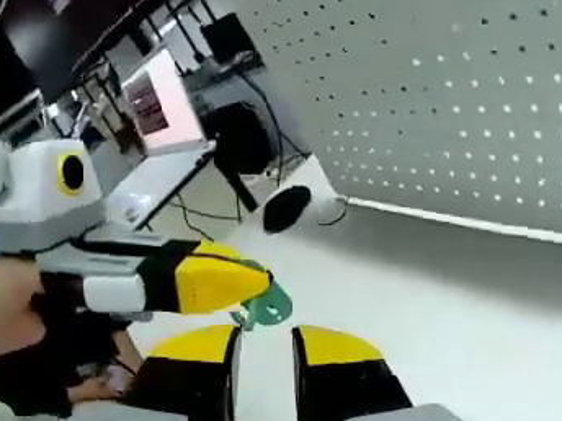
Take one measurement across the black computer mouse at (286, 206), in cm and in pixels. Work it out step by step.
Physical span ≈ 9.9 cm
Endpoints: (265, 228), (305, 188)
Span in the image = √((305 - 265)² + (228 - 188)²) = 57 px
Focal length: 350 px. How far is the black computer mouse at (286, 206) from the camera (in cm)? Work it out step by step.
Depth = focal length · physical span / span in the image = 350 · 9.9 / 57 = 60.8 cm
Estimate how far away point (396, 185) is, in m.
0.41
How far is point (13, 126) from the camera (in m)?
4.67
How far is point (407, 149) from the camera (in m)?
0.36
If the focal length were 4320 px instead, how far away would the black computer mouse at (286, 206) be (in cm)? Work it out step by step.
Depth = focal length · physical span / span in the image = 4320 · 9.9 / 57 = 750.3 cm
